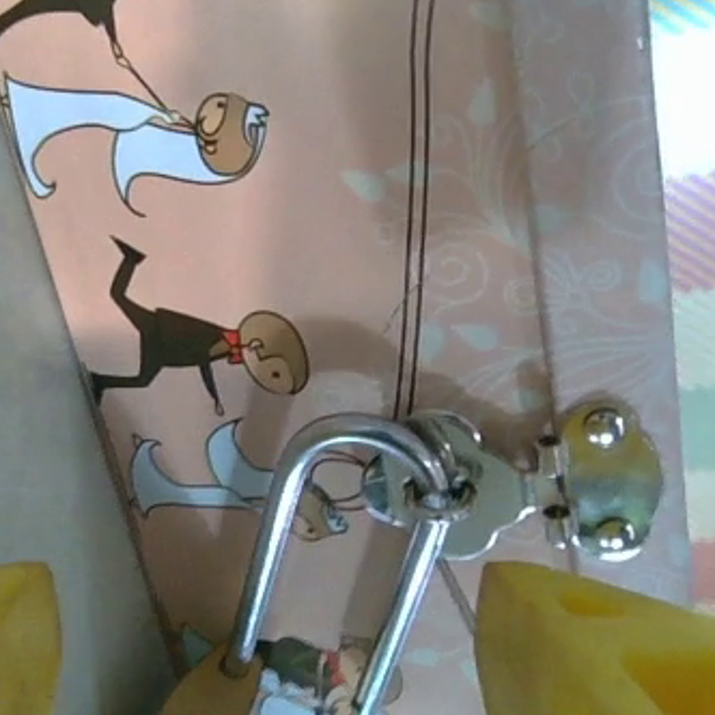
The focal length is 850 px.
Dragging the hasp at (474,492) to the left in the image: toward the centre or away from the centre?
Answer:
toward the centre
To set a sponge in the opposite half of the image from the hasp at (474,492), should the robot put it in the left or right half?
Answer:
left
